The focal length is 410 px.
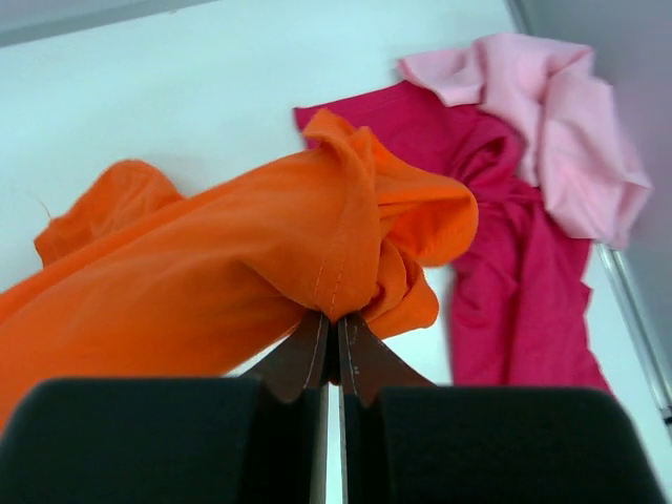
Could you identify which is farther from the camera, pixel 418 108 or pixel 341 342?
pixel 418 108

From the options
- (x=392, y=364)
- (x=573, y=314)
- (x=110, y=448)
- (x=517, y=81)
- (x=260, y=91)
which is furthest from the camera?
(x=260, y=91)

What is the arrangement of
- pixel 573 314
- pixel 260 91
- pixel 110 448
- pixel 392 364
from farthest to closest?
pixel 260 91 → pixel 573 314 → pixel 392 364 → pixel 110 448

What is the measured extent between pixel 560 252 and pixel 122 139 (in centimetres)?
50.0

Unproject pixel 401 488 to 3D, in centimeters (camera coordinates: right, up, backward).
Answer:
(0.5, -1.6, -2.9)

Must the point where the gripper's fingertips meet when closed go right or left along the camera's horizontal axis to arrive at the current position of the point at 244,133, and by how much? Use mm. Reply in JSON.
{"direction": "left", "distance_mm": 105}

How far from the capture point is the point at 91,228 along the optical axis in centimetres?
41.3

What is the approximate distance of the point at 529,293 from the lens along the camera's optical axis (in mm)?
418

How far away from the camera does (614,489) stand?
0.028 metres

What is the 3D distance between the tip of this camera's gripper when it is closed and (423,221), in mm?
59

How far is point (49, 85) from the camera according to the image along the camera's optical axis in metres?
0.466

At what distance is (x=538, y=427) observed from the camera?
3.2cm

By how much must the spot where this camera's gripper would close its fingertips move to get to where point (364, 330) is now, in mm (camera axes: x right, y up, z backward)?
(9, -2, 41)

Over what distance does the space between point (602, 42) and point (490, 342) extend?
1.203ft

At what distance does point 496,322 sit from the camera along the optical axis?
0.432m

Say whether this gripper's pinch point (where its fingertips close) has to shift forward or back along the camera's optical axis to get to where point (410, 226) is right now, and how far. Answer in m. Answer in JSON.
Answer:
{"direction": "forward", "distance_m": 0.030}

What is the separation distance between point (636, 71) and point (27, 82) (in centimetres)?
67.7

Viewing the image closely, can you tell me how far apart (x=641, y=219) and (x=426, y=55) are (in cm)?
31.8

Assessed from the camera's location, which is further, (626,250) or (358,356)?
(626,250)

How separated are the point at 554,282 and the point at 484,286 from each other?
7.4 cm

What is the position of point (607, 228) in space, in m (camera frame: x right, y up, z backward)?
(0.296, 0.032, -0.445)

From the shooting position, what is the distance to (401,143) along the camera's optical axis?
1.496 feet

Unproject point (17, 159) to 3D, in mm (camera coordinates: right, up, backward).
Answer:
(-357, 110, -452)

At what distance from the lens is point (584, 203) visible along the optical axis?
1.390 feet

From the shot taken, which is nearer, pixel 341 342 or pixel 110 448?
pixel 110 448

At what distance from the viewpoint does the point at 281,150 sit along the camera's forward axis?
18.39 inches

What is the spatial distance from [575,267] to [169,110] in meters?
0.489
